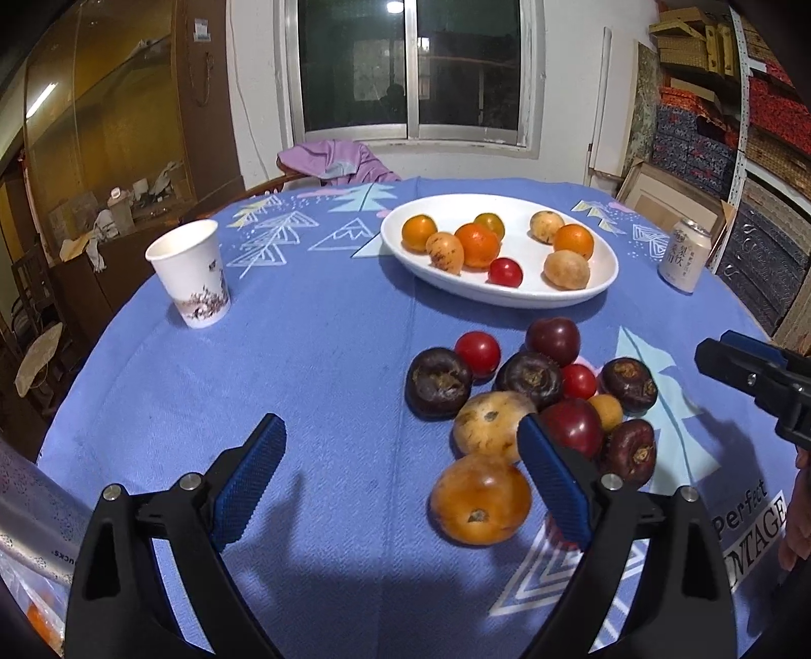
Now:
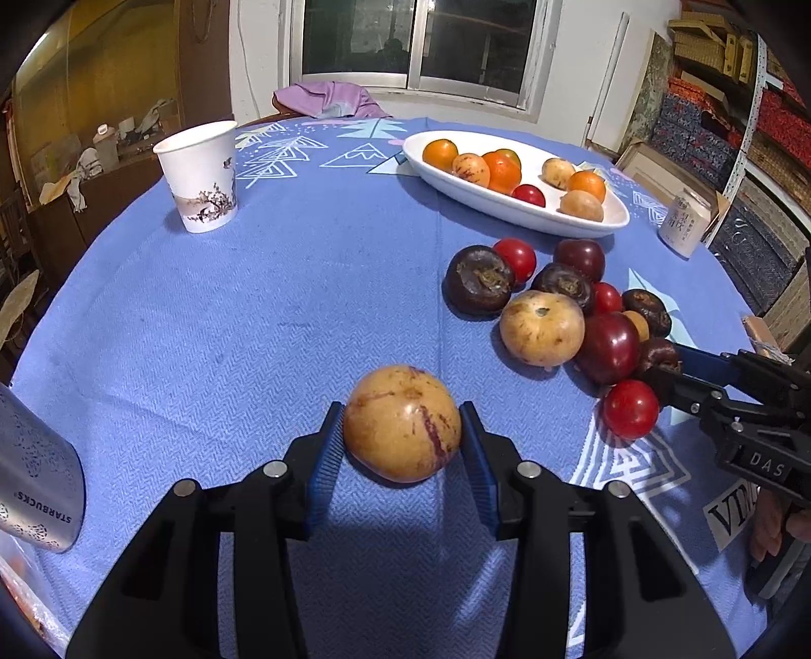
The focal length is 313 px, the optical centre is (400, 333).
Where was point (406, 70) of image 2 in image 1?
[405, 119]
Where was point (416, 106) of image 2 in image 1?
[417, 157]
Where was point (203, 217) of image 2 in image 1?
[198, 315]
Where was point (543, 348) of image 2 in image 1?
[493, 454]
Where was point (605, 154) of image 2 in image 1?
[609, 180]
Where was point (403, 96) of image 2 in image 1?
[404, 147]
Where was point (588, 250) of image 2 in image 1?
[561, 329]
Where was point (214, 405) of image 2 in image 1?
hidden
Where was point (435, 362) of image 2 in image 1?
[391, 465]
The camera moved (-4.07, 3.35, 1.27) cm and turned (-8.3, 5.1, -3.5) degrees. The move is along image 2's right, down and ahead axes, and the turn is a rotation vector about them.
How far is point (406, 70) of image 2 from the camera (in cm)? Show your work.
In image 1: (405, 119)
Lens distortion: too large to triangulate
Estimated depth ≈ 103.4 cm
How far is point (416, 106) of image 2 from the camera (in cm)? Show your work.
In image 1: (417, 157)
Lens distortion: too large to triangulate
Estimated depth ≈ 108.8 cm
